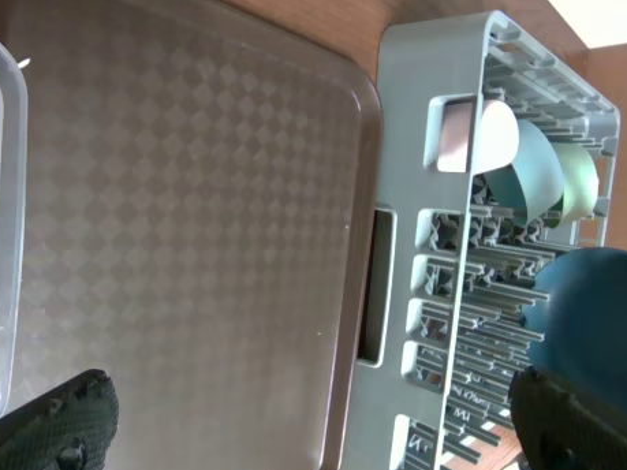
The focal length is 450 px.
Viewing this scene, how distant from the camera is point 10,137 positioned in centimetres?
21.4

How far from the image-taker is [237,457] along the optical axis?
1.154ft

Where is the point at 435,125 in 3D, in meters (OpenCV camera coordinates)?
(0.105, -0.095, 0.385)

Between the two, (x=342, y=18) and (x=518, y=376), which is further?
(x=342, y=18)

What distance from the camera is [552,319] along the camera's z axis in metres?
0.47

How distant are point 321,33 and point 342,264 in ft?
0.65

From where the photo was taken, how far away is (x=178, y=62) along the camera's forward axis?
0.28 m

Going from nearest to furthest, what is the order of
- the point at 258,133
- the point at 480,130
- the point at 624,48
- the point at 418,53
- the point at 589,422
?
the point at 589,422
the point at 258,133
the point at 480,130
the point at 418,53
the point at 624,48

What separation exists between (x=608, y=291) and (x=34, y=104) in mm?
535

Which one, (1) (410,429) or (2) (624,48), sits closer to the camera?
(1) (410,429)

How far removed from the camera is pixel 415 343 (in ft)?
1.31

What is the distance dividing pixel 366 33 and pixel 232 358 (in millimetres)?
302

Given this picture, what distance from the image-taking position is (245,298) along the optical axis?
33.9 cm

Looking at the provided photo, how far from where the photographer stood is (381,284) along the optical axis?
41.5 centimetres

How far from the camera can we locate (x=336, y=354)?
16.62 inches

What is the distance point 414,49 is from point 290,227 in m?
0.19

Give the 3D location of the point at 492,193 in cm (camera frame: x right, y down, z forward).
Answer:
(18.0, -4.2, 44.8)

